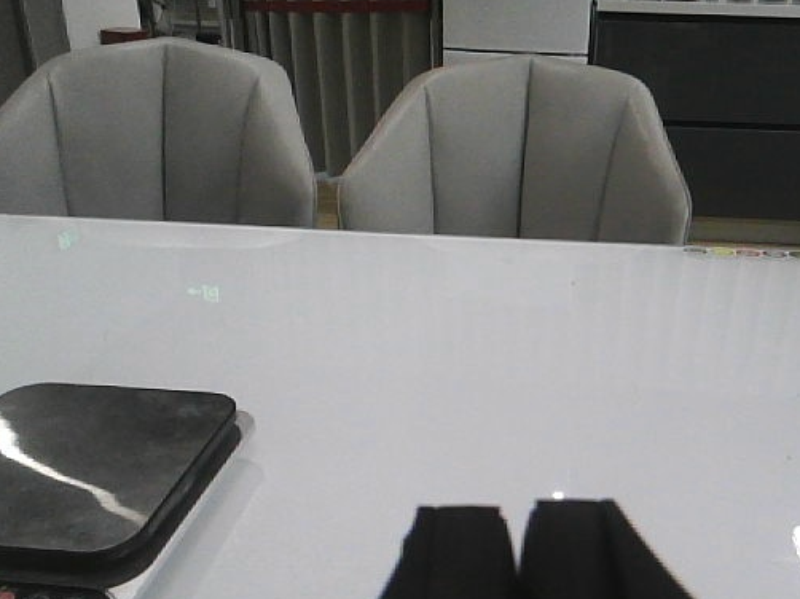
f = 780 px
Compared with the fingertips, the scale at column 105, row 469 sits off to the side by 7.7 in left.
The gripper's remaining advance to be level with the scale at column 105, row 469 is 9.5 in.
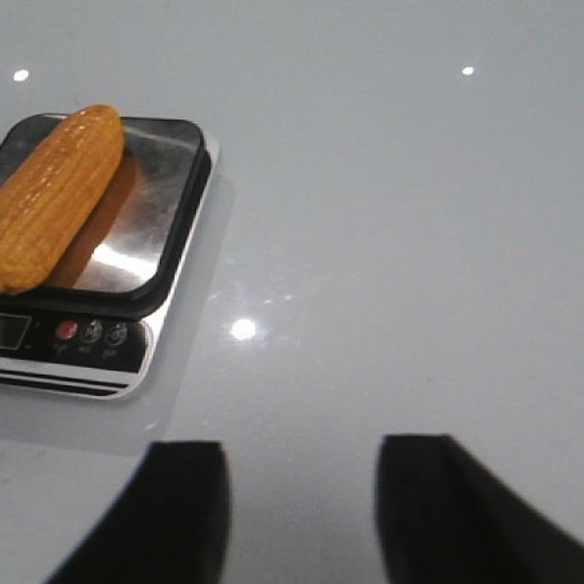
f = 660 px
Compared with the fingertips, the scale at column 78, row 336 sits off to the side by 4.7 in left.
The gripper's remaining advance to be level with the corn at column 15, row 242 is 9.0 in.
